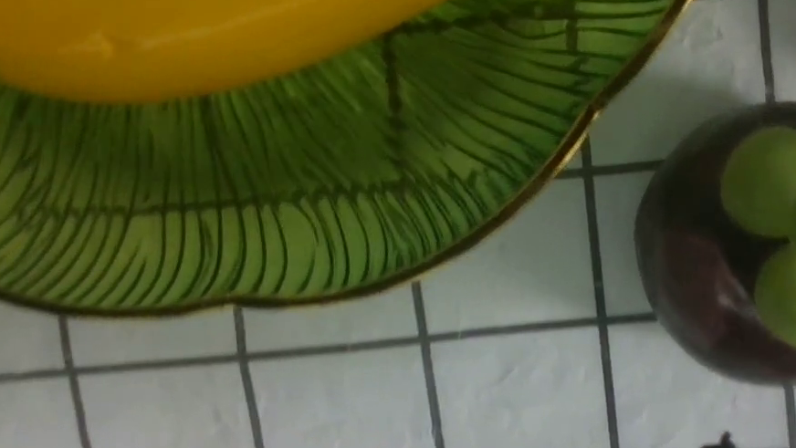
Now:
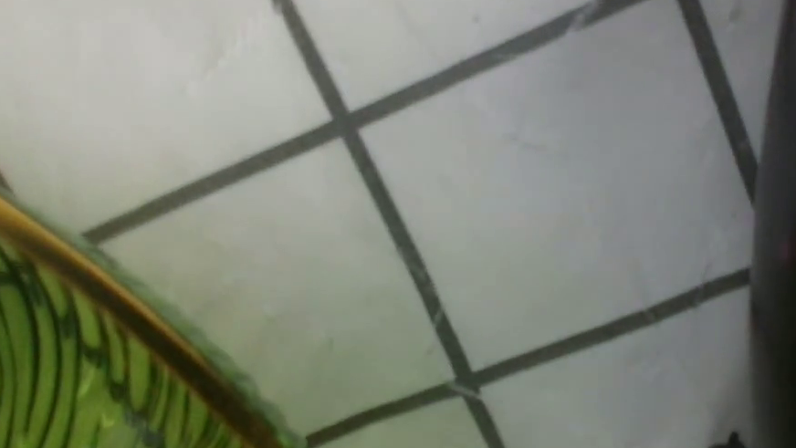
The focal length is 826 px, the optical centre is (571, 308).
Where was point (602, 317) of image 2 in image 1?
out of view
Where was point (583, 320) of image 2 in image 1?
out of view
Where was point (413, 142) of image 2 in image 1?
out of view
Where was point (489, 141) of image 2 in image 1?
out of view
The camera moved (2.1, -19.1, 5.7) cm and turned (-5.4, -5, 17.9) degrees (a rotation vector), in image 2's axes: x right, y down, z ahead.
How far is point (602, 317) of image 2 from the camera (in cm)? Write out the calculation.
Match in image 1: out of view, so can't triangulate
Depth by eye ≈ 12.2 cm
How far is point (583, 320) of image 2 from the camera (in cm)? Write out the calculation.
Match in image 1: out of view, so can't triangulate
Depth by eye ≈ 12.2 cm
